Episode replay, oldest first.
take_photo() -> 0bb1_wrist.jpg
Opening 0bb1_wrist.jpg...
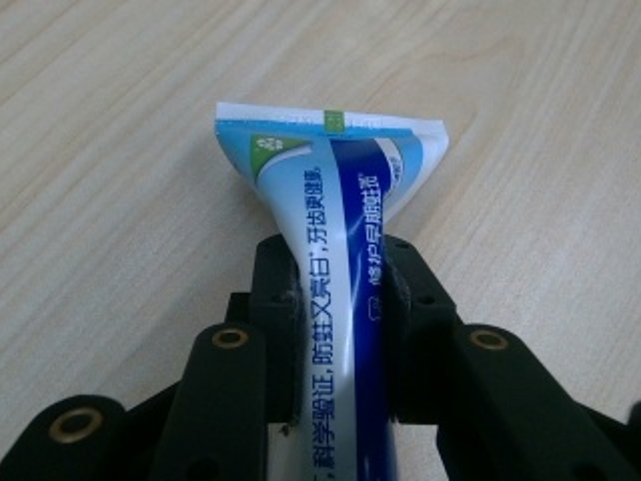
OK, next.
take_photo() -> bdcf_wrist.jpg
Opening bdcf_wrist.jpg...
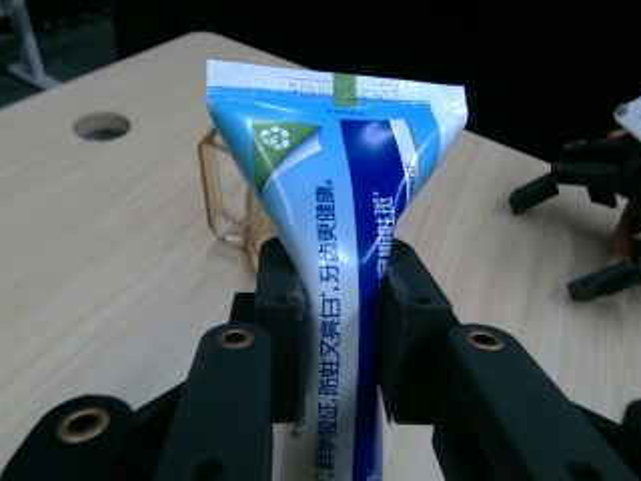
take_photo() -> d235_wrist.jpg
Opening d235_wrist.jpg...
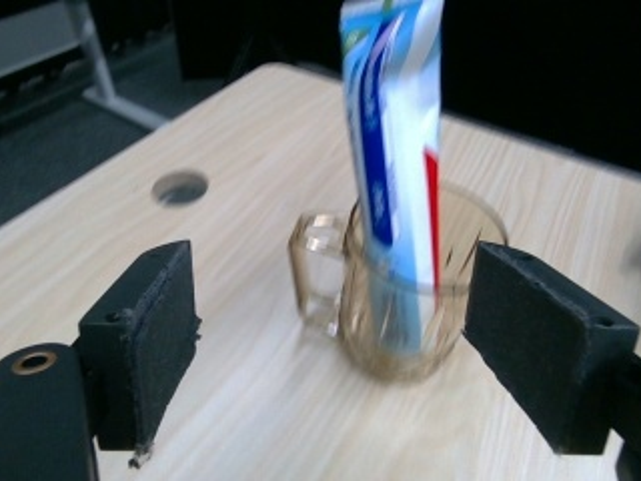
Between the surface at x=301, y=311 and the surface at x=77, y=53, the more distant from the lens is the surface at x=77, y=53.
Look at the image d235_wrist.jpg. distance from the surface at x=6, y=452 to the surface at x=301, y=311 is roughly 245 mm
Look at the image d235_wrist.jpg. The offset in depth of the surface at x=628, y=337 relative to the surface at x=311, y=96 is -434 mm.
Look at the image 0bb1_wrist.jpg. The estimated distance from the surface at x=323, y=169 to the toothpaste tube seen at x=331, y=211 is 9 mm.
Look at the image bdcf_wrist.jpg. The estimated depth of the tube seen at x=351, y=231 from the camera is 87 mm.
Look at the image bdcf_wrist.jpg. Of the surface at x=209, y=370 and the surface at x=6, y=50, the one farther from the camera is the surface at x=6, y=50.
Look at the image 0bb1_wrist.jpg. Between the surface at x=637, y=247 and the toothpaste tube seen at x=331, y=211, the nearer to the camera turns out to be the toothpaste tube seen at x=331, y=211.
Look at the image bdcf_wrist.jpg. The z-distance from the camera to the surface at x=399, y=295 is 80 mm.
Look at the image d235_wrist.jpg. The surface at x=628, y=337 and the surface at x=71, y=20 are 1863 mm apart.
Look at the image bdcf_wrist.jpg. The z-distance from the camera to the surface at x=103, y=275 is 273 mm.
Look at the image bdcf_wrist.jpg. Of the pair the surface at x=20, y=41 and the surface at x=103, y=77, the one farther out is the surface at x=20, y=41.
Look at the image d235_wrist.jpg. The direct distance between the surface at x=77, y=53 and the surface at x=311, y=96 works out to 1887 mm.
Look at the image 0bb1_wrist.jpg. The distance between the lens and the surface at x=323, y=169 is 87 mm.
